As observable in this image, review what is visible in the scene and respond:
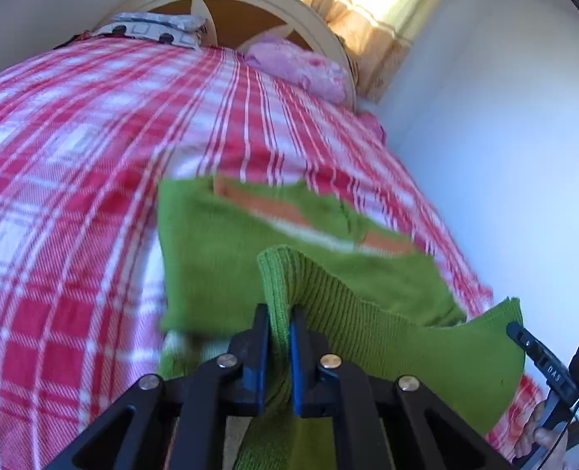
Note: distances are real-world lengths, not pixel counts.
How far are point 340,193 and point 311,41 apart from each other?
1.415 m

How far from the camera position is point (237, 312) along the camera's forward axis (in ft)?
0.556

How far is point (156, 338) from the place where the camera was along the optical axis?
145 millimetres

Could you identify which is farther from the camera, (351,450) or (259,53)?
(259,53)

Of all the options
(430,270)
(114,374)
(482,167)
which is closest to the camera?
(114,374)

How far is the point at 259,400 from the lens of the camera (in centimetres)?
6.2

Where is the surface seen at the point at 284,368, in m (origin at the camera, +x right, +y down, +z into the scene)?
(-0.002, 0.057, 0.098)

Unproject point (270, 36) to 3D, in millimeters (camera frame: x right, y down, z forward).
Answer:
(-96, -1191, 1181)

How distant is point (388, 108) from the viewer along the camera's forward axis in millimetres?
1734

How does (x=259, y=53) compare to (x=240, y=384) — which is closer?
(x=240, y=384)

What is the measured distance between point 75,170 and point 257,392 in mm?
287

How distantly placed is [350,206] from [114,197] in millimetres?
330

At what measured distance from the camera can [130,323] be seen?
0.149 metres

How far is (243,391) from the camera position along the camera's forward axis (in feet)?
0.214

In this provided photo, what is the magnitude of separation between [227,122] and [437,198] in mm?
1683

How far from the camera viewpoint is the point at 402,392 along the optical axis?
0.201 ft

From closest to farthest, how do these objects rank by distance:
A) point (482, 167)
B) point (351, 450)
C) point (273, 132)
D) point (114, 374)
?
point (351, 450) → point (114, 374) → point (273, 132) → point (482, 167)

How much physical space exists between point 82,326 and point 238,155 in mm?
291

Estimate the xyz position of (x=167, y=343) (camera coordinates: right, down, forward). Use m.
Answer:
(-0.074, 0.066, 0.133)

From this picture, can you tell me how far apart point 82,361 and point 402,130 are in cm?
231.9

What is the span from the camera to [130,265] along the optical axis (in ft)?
0.581

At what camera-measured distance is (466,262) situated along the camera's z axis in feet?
1.958

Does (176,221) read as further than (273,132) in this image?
No
